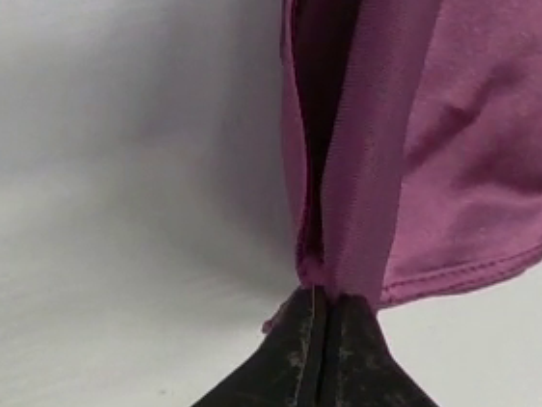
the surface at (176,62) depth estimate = 7.3 inches.
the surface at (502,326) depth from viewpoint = 11.2 inches.
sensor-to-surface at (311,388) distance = 3.7 inches.
